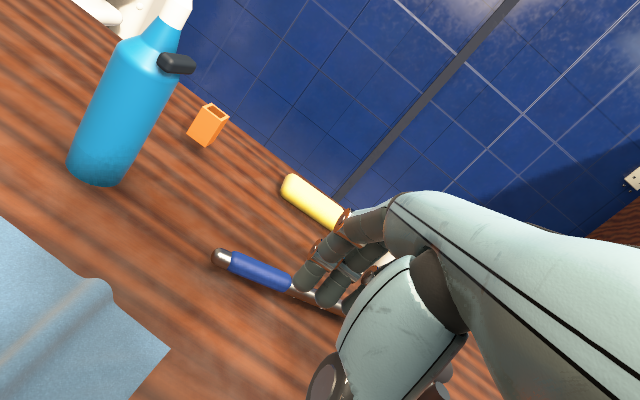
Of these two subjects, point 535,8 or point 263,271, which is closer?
point 263,271

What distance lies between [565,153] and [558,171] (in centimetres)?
11.8

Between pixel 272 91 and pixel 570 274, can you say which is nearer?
pixel 570 274

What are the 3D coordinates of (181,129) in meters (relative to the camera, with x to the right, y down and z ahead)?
(-0.264, -0.134, 0.720)

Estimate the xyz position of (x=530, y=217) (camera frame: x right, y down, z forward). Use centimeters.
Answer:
(140.2, 11.7, 251.5)

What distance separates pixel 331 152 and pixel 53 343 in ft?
7.408

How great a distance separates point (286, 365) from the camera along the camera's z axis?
18.08 inches

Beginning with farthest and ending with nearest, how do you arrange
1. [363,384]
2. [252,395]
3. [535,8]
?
1. [535,8]
2. [252,395]
3. [363,384]

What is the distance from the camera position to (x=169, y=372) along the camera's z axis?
36.2 centimetres

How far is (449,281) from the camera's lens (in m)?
0.095

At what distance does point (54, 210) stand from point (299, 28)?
2.090 m

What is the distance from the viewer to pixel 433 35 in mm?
2156

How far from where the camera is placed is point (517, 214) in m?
2.517

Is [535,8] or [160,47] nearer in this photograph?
[160,47]

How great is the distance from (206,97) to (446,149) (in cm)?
158.4

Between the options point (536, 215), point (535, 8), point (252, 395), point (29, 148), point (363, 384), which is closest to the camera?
point (363, 384)

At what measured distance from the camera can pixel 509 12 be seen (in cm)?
206.7

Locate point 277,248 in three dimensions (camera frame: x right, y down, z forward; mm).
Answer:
(-71, 81, 631)

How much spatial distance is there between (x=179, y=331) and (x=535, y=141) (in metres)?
2.469

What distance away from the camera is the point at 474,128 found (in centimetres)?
233.2

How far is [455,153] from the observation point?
94.76 inches

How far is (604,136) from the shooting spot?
88.94 inches

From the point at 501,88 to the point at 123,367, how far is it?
239.9 cm
